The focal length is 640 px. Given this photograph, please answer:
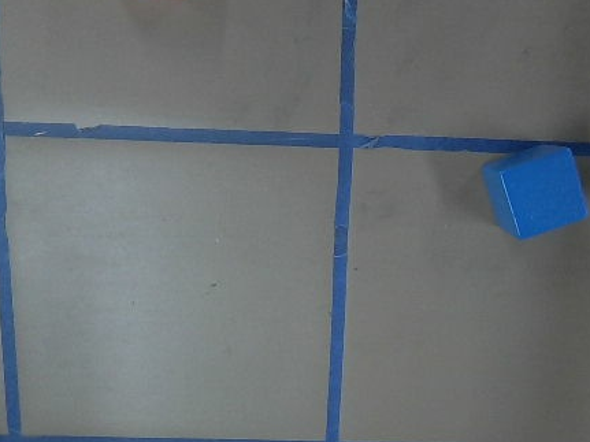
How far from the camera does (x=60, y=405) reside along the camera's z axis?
0.497 meters

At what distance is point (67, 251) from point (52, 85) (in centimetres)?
11.8

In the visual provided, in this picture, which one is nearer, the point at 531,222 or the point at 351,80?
the point at 531,222

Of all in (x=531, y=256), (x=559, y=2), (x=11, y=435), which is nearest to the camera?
(x=559, y=2)

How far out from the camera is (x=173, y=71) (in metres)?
0.454

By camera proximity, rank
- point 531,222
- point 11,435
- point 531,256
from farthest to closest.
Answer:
point 11,435 → point 531,256 → point 531,222

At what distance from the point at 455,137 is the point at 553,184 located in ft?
0.265

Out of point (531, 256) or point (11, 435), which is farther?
point (11, 435)

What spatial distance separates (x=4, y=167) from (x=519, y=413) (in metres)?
0.427

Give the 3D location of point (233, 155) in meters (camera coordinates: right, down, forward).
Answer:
(-0.044, -0.047, 0.462)

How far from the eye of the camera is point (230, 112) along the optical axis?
0.457m

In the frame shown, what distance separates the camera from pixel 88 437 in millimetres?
501

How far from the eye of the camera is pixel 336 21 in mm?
445

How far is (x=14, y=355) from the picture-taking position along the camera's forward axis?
1.612ft

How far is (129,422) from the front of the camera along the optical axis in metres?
0.498

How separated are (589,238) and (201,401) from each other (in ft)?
1.048

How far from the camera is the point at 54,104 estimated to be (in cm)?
46.1

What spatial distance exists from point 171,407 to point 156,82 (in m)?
0.243

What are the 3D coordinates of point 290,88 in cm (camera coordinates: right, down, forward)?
(-0.3, -9.3, 45.3)

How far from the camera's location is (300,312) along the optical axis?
479mm

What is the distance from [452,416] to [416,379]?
0.043m

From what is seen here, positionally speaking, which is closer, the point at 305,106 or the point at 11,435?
the point at 305,106

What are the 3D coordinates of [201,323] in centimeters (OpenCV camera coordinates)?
(-7.0, 7.7, 48.3)
